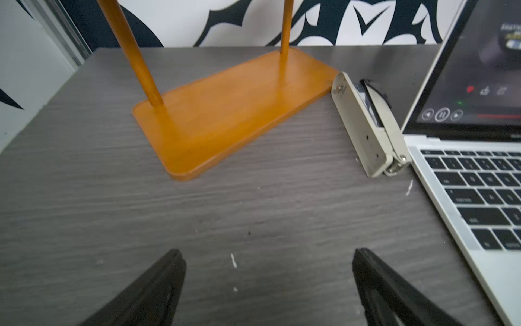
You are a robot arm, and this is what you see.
What translation, sideways and vertical only, points the jaws at the beige stapler near (x=369, y=127)? Report lengths in millimetres. Answer in a sentence.
The alignment correction needed for the beige stapler near (x=369, y=127) in the tool frame is 110 mm to the right and 28 mm up.
how much further does the gripper need to advance to be level with the beige stapler near (x=369, y=127)
Report lengths in millimetres. Answer in a sentence.
Moving straight along its axis, the tool tip reaches the level of the beige stapler near (x=369, y=127) after 123 mm.
